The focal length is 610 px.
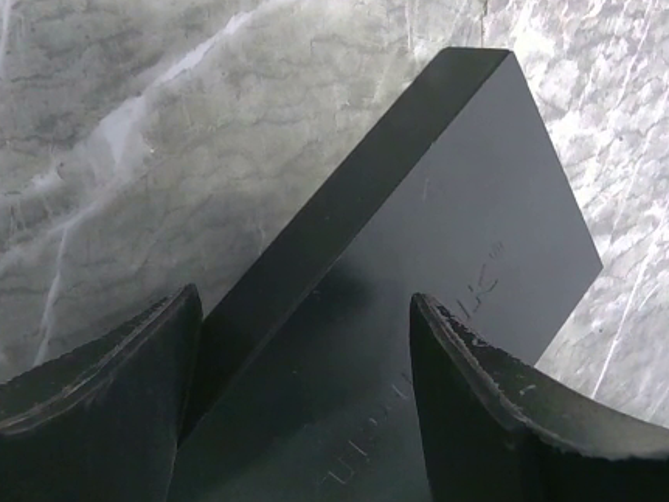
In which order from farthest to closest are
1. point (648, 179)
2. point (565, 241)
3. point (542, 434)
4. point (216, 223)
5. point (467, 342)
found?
point (648, 179) > point (565, 241) > point (216, 223) > point (467, 342) > point (542, 434)

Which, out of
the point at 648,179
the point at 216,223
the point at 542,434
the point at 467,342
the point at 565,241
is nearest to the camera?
the point at 542,434

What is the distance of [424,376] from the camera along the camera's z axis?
128 mm

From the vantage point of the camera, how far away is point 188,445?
0.136 m

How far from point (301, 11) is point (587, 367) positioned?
0.221 m

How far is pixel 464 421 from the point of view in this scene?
92 mm

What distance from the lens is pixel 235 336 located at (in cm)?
14.8

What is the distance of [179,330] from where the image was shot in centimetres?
13.3

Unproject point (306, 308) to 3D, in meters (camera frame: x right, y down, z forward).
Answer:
(-0.007, 0.014, 0.146)

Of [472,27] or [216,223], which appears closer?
[216,223]

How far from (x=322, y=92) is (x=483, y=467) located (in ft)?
0.352

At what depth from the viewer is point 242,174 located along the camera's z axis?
0.152 meters

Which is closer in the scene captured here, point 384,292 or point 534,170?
point 384,292

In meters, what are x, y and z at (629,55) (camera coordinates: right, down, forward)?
(0.117, -0.077, 0.238)

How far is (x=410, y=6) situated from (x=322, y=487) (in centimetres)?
13.4

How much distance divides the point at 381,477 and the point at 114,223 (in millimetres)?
105

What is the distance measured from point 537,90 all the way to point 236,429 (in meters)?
0.151

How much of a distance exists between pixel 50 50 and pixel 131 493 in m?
0.086

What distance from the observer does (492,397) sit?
0.084m

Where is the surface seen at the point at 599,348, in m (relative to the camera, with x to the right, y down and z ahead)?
(0.126, 0.046, 0.290)

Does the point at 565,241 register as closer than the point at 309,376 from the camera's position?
No

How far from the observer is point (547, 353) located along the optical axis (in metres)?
0.262

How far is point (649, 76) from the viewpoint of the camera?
0.823 feet
